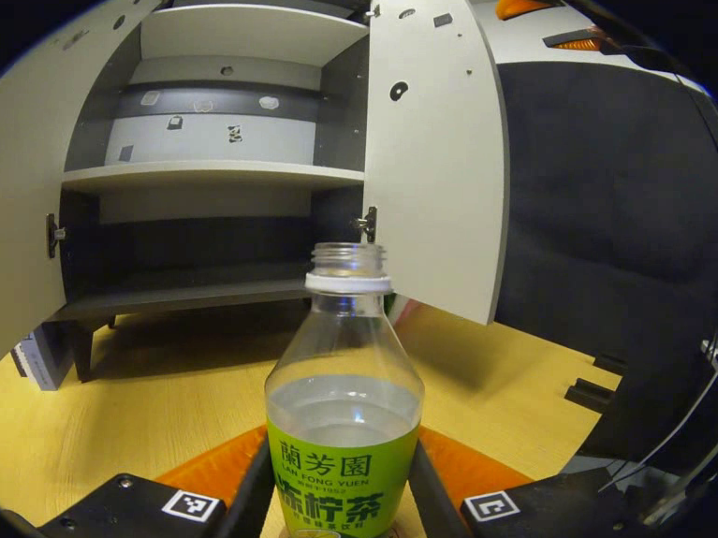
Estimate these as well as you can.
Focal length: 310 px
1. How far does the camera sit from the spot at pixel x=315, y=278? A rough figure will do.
0.10 m.
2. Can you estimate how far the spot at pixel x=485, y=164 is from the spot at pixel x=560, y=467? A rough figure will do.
0.37 m.
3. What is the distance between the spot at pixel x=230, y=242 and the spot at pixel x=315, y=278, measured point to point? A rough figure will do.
0.54 m.
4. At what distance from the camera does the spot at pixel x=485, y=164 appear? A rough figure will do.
0.27 m.
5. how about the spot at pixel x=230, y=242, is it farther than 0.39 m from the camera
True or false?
True.
